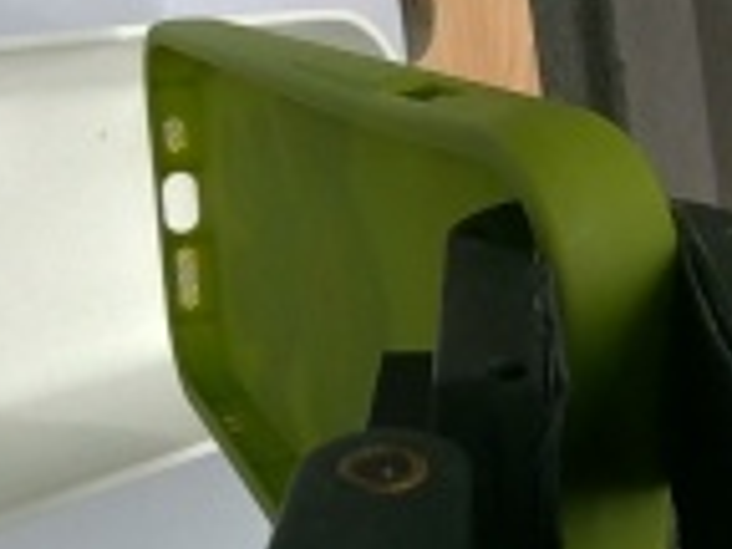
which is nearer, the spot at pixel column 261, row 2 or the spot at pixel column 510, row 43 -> The spot at pixel column 261, row 2.
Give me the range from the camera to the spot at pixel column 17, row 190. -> 32.3 centimeters.
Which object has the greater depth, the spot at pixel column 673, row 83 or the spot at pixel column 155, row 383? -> The spot at pixel column 673, row 83.
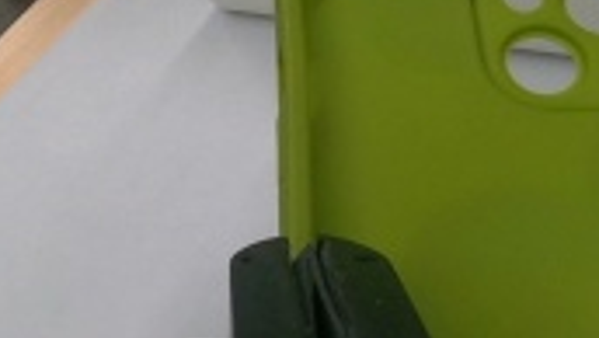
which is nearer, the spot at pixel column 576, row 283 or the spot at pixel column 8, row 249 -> The spot at pixel column 576, row 283.
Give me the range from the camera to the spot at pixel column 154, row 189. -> 33.1 centimeters.
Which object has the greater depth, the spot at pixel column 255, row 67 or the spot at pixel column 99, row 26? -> The spot at pixel column 99, row 26.
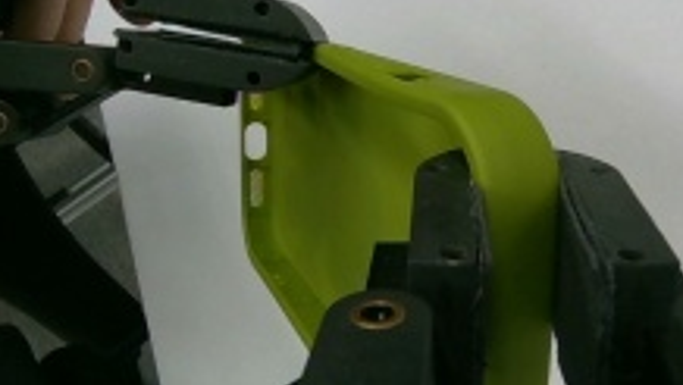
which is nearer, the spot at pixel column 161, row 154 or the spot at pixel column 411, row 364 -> The spot at pixel column 411, row 364.
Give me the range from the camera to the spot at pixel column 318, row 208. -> 21.3 centimeters.
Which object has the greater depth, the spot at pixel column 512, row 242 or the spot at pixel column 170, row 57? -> The spot at pixel column 170, row 57.
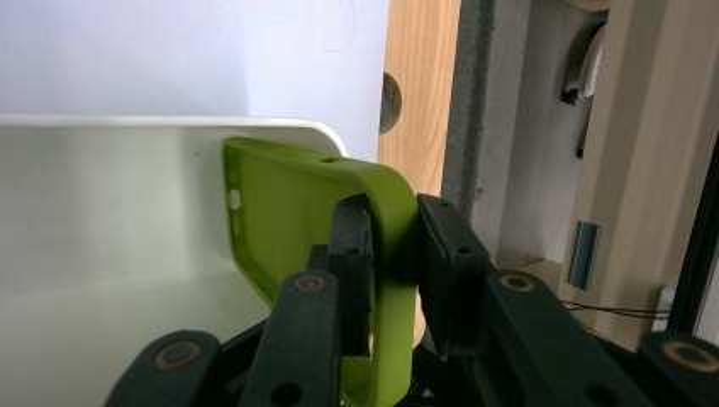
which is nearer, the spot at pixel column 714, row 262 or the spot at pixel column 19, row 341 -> The spot at pixel column 19, row 341.
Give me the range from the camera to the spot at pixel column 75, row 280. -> 18.0 centimeters.
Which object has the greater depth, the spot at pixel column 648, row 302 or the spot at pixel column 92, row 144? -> The spot at pixel column 648, row 302.
